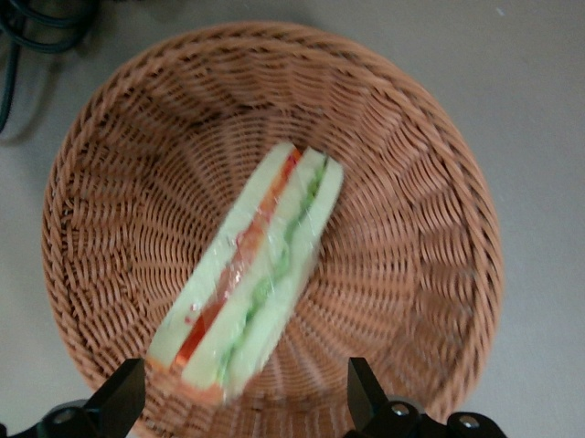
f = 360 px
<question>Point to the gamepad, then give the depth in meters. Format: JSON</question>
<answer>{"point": null, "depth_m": null}</answer>
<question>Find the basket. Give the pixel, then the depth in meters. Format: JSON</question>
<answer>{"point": [429, 229], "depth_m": 0.212}</answer>
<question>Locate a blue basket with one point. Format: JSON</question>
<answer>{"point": null}</answer>
